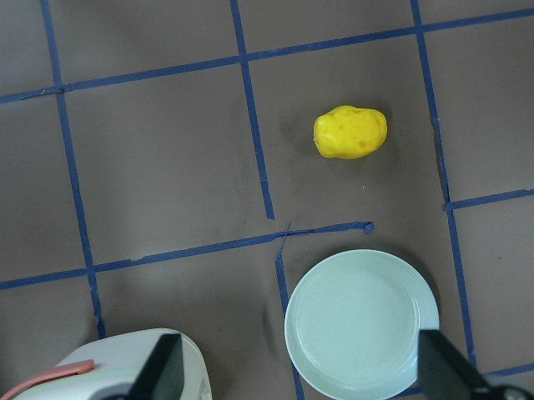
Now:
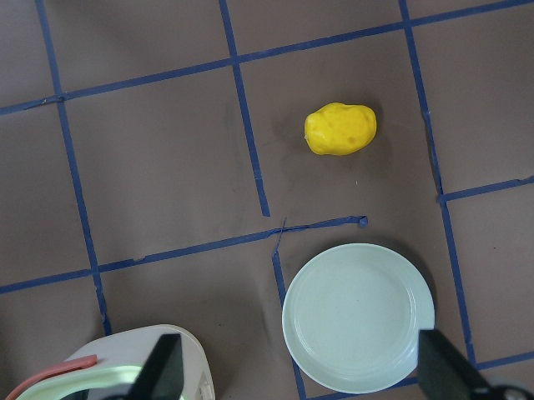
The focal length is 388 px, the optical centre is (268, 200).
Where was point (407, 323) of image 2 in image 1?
[411, 332]
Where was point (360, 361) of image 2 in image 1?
[361, 369]
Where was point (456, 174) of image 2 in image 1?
[464, 182]
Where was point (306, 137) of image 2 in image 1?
[315, 139]
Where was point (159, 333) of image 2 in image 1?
[159, 334]
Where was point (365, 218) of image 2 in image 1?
[371, 224]
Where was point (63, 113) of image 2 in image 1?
[63, 105]
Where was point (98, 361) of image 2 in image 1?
[94, 366]
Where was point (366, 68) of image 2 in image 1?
[377, 72]
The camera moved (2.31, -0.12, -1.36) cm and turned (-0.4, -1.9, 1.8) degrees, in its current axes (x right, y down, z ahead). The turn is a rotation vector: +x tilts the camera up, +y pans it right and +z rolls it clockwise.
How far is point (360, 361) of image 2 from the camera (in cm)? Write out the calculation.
Match in image 1: (361, 369)
Lens distortion: small
With the camera's turn undone = (361, 369) rotated by (0.4, 1.9, -1.8) degrees = (380, 364)
Shift in x = 380 − 360 = 20 px
Pixels from centre = 380 − 268 = 112 px
Depth = (focal length × move right − pixels from centre × move ahead) ÷ shift = (388 × 2.31 − 112 × (-1.36)) ÷ 20 = (896.28 − (-152.32)) ÷ 20 = 1048.6 ÷ 20 = 52.4 cm
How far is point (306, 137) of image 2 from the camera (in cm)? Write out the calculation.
Match in image 1: (315, 139)
Lens distortion: small
With the camera's turn undone = (315, 139) rotated by (0.4, 1.9, -1.8) degrees = (326, 134)
Shift in x = 326 − 306 = 20 px
Pixels from centre = 326 − 268 = 58 px
Depth = (focal length × move right − pixels from centre × move ahead) ÷ shift = (388 × 2.31 − 58 × (-1.36)) ÷ 20 = (896.28 − (-78.88)) ÷ 20 = 975.16 ÷ 20 = 48.8 cm
